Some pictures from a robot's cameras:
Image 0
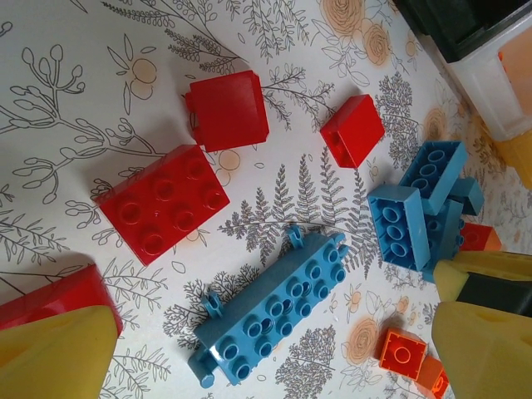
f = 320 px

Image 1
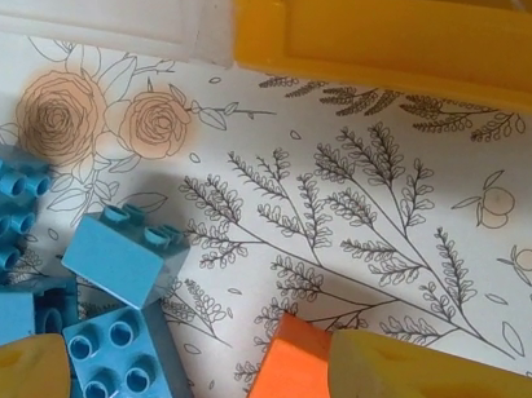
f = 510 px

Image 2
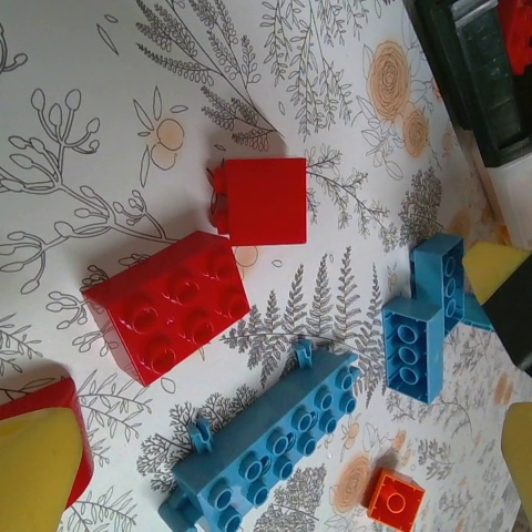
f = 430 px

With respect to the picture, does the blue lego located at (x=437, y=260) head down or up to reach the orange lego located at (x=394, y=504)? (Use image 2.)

down

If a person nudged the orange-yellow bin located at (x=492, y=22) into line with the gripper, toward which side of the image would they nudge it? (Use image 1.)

left

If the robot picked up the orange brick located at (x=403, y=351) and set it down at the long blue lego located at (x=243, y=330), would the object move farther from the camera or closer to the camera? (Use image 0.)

closer

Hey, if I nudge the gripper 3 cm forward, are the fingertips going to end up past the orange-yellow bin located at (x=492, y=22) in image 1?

No

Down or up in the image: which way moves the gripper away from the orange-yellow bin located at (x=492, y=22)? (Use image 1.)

down

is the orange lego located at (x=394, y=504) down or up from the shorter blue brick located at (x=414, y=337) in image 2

down

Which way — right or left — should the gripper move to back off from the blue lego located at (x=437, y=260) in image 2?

left

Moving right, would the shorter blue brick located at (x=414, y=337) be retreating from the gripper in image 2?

Yes

